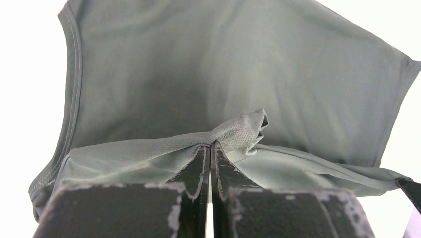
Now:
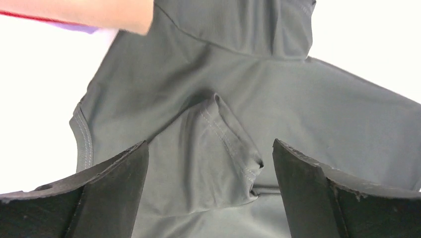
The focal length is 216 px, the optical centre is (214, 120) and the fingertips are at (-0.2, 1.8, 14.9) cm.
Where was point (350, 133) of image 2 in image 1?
[325, 64]
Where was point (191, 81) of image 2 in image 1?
out of view
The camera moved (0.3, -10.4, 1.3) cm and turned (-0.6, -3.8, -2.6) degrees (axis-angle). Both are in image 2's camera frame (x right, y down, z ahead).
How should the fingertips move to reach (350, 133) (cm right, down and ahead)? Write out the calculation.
Same point in image 1: (325, 64)
Lens distortion: small
Corrected for the turn = (325, 64) rotated by (0.6, 3.8, 2.6) degrees = (347, 65)
Parallax in y = 65 - 133 = -68 px
Pixels from centre = 65 - 120 = -55 px
Depth = (focal length × move down - pixels from centre × move ahead) / parallax = (216 × (-10.4) - (-55) × 1.3) / (-68) = (-2246.4 - (-71.5)) / (-68) = -2174.9 / (-68) = 32.0 cm
Right of the camera ≈ 20.4 cm
Down from the camera ≈ 2.0 cm
From the fingertips = (right, down, depth) - fingertips = (20.4, 2.0, 32.0) - (-0.2, 1.8, 14.9) = (20.6, 0.2, 17.1) cm
Would the fingertips close on that exact spot? no
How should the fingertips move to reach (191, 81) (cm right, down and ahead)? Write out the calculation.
Same point in image 1: out of view, so can't triangulate
Depth ≈ 21.8 cm
Right of the camera = (x - centre x) × depth / focal length = (191 - 214) × 21.8 / 216 = -2.3 cm
Down from the camera = (y - centre y) × depth / focal length = (81 - 120) × 21.8 / 216 = -3.9 cm
From the fingertips = (right, down, depth) - fingertips = (-2.3, -3.9, 21.8) - (-0.2, 1.8, 14.9) = (-2.1, -5.7, 6.9) cm
Would the fingertips close on that exact spot? no
